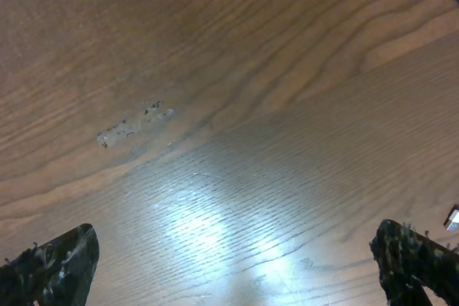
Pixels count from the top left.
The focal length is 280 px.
is the small plug at pixel <455, 218> on the gripper's right side
Yes or no?
Answer:
Yes.
Estimate how much forward motion is left before the fingertips draw level with the small plug at pixel <455, 218>. Report lengths in centimeters. Just the number.
Answer:
18.3
